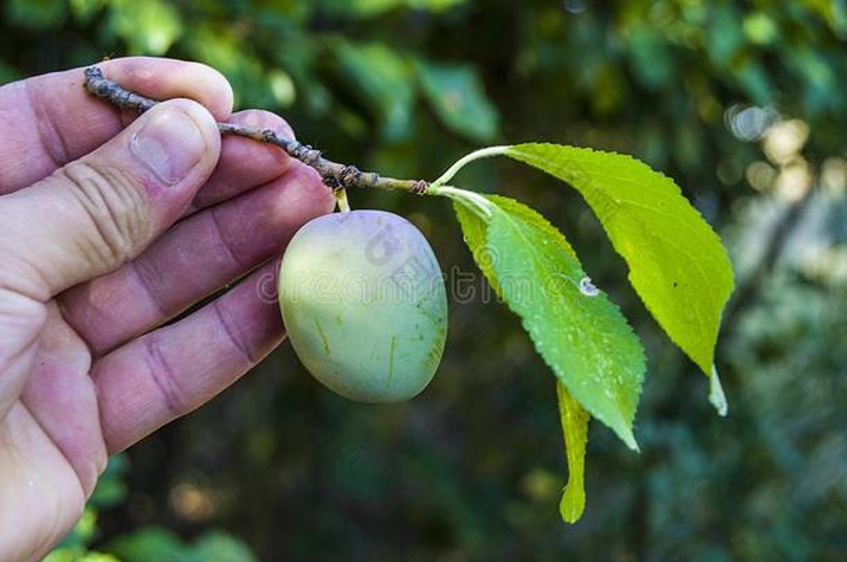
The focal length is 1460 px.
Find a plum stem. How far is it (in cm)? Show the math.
Location: (263, 136)
Opposite edges: (85, 81), (421, 194)
Span in the image = √((421 − 85)² + (194 − 81)²) = 354 px
Physical span ≈ 8.1 cm
Depth = focal length × physical span / span in the image = 1460 × 8.1 / 354 = 33.4 cm
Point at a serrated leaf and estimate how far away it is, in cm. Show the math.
Location: (558, 310)
Opposite edges: (464, 201), (636, 448)
Span in the image = √((636 − 464)² + (448 − 201)²) = 301 px
Physical span ≈ 6.3 cm
Depth = focal length × physical span / span in the image = 1460 × 6.3 / 301 = 30.6 cm
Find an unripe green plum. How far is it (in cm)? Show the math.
Location: (364, 304)
Opposite edges: (332, 214), (399, 400)
Span in the image = √((399 − 332)² + (400 − 214)²) = 198 px
Physical span ≈ 4.3 cm
Depth = focal length × physical span / span in the image = 1460 × 4.3 / 198 = 31.7 cm
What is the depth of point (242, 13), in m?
0.432
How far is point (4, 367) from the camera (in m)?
0.320
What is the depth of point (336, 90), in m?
0.469
